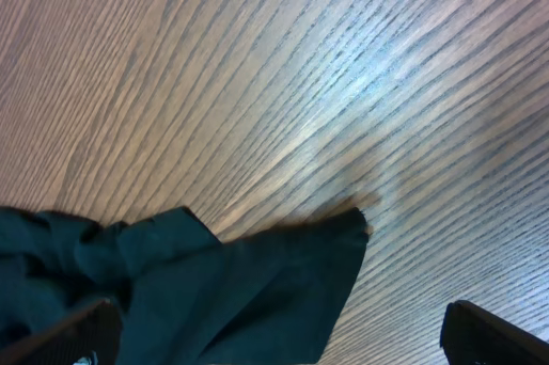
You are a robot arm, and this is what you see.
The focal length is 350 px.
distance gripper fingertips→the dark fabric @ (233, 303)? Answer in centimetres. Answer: 14.3 cm
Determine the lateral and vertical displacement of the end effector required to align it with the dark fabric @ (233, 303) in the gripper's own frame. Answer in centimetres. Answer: 3.2 cm to the left, 9.2 cm down
